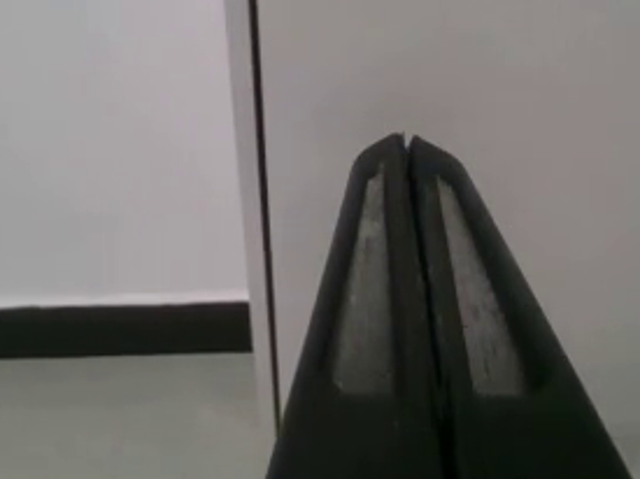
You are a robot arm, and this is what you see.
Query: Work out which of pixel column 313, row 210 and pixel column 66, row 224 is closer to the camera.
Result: Going with pixel column 313, row 210.
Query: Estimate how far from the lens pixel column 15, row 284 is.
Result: It's 733 mm away.
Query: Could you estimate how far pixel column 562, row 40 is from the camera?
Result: 291 mm.
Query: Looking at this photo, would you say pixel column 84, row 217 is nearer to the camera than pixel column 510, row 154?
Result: no
